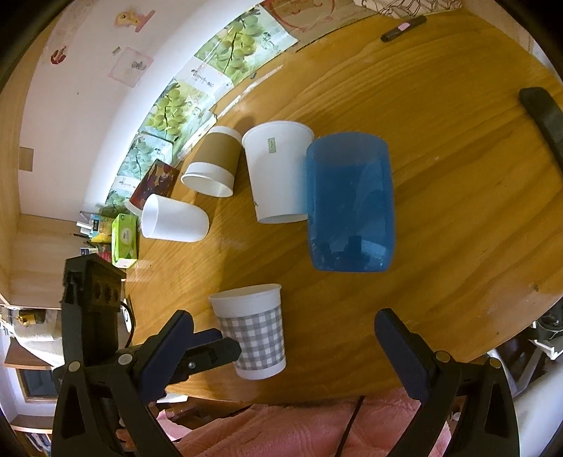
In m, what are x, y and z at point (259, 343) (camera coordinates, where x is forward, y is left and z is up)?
(0.170, 0.021, -0.080)

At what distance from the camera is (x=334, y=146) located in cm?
14.0

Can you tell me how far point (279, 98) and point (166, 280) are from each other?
1.200 feet

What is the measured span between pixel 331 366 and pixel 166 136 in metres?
0.535

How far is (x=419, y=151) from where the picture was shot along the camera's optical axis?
0.156 m

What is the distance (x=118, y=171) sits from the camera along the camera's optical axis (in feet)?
1.342

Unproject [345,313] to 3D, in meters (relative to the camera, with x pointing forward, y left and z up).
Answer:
(0.184, -0.054, -0.059)

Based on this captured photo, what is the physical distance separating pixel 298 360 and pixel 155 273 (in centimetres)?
34.9

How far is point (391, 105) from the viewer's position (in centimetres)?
17.0

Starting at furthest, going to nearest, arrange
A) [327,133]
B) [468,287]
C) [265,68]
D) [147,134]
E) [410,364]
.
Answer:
[147,134], [265,68], [327,133], [468,287], [410,364]

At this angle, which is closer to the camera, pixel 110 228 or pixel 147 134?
pixel 147 134

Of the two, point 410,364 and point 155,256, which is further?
point 155,256

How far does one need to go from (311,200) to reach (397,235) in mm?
79

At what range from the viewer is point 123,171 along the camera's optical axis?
41.8 cm

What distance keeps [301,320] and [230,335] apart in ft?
0.238

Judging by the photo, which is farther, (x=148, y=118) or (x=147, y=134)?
(x=147, y=134)

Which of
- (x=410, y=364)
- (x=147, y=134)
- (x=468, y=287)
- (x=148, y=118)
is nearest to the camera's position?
(x=410, y=364)

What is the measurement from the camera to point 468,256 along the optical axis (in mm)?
129

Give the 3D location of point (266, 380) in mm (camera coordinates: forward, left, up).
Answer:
(222, 21, -157)

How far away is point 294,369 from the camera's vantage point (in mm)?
204

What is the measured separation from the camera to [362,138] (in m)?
0.132

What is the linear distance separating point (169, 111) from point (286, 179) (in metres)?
0.379

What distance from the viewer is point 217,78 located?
12.53 inches
